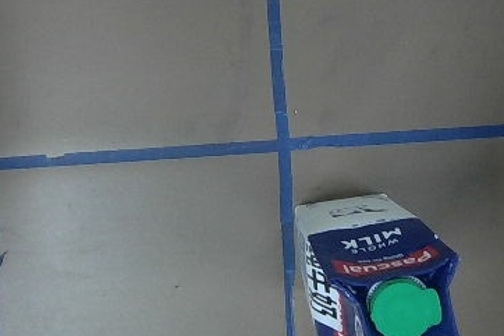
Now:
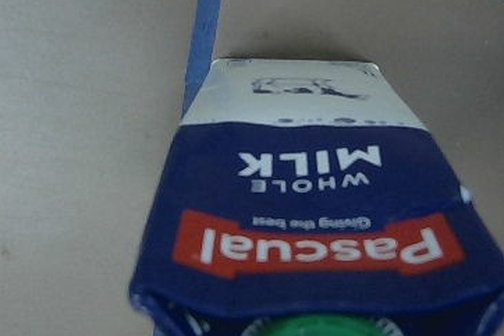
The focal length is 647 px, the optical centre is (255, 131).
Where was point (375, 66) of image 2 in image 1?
[384, 194]
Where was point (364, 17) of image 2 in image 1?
[370, 167]
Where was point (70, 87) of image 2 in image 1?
[217, 239]
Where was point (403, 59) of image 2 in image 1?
[397, 184]
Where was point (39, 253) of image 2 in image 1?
out of view
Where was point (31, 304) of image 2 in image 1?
out of view
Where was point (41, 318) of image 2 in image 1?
out of view
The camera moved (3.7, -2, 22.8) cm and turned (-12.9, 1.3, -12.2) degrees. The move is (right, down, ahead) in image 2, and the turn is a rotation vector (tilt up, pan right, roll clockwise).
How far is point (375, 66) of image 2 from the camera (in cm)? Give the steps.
Same point in image 1: (384, 194)
Lens distortion: small
Without the rotation = (384, 194) rotated by (12.9, -1.3, 12.2) degrees = (368, 73)
Shift in x = 368 - 375 = -7 px, too small to triangulate
Estimated depth: about 27.9 cm
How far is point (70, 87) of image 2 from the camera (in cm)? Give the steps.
Same point in image 1: (217, 239)
Lens distortion: small
Without the rotation = (217, 239) rotated by (12.9, -1.3, 12.2) degrees = (196, 82)
Shift in x = 196 - 70 = 126 px
Pixels from centre = 196 - 255 = -59 px
Depth = (focal length * move right - pixels from centre * move ahead) / shift = (647 * 3.7 - (-59) * 22.8) / 126 = (2393.9 - (-1345.2)) / 126 = 3739.1 / 126 = 29.7 cm
